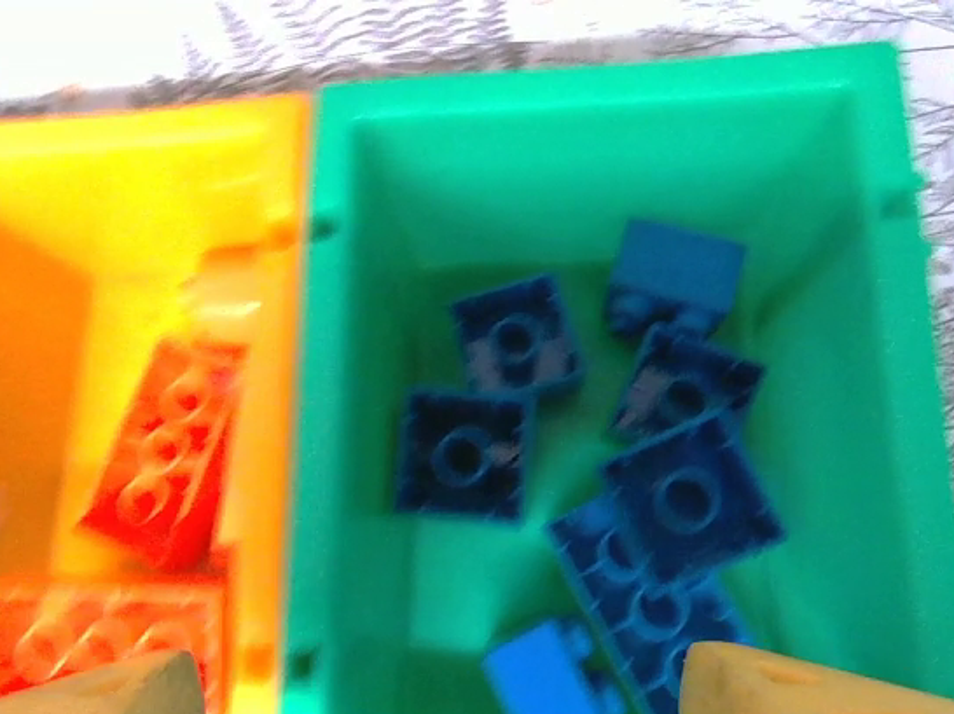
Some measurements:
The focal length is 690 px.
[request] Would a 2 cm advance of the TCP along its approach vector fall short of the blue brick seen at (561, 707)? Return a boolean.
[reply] true
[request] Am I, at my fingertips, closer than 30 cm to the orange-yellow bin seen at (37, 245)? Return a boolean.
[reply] true
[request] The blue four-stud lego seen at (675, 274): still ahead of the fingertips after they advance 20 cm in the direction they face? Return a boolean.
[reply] false
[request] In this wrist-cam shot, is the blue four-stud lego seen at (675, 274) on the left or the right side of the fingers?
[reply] For the blue four-stud lego seen at (675, 274), it's right.
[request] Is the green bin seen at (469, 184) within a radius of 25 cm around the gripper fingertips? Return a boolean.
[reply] true
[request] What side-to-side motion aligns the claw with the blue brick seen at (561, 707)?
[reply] Roughly 2.9 cm to the right.
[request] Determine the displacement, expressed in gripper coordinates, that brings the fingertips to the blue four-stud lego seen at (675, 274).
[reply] The fingertips will meet the blue four-stud lego seen at (675, 274) after a gripper-frame move of 6.2 cm to the right, 3.1 cm up and 10.4 cm forward.
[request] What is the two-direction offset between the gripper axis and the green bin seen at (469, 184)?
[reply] Aligning the claw with the green bin seen at (469, 184) in the tool frame takes 0.8 cm to the right and 5.3 cm up.
